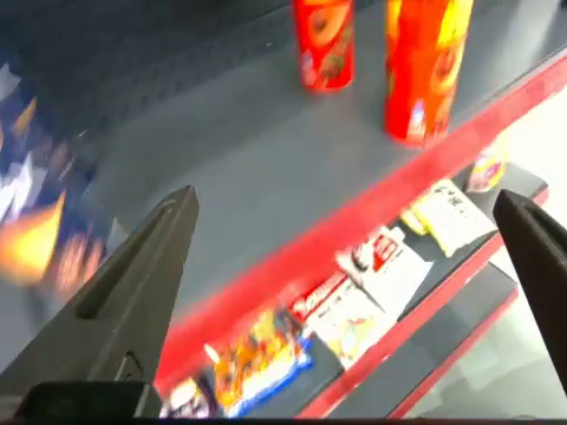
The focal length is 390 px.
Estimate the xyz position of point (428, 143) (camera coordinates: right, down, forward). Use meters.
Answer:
(0.145, -0.068, 0.369)

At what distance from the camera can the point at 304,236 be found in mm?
322

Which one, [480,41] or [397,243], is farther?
[397,243]

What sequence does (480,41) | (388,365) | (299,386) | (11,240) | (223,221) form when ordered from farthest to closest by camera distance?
(388,365), (299,386), (480,41), (223,221), (11,240)

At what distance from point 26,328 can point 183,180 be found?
0.18 m

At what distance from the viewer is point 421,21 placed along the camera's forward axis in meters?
0.30

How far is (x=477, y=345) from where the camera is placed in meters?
1.08

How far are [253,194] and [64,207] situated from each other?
0.16 metres

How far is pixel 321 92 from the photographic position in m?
0.47

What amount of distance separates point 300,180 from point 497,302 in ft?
3.28

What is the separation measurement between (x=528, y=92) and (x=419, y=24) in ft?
0.69

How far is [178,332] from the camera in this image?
0.29 meters

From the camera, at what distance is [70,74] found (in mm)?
458

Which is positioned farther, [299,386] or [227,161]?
[299,386]

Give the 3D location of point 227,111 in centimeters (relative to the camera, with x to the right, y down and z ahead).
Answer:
(-6.6, -12.3, 48.0)

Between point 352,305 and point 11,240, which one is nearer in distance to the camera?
point 11,240

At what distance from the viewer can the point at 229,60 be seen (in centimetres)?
54.4

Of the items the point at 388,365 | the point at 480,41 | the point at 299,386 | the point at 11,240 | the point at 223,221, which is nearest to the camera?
the point at 11,240

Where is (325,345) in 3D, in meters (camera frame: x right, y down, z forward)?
(0.077, 0.237, 0.674)

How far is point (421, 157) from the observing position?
1.184 feet

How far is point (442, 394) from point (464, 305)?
264mm

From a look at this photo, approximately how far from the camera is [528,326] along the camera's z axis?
1.10 metres

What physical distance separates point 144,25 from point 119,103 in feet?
0.32
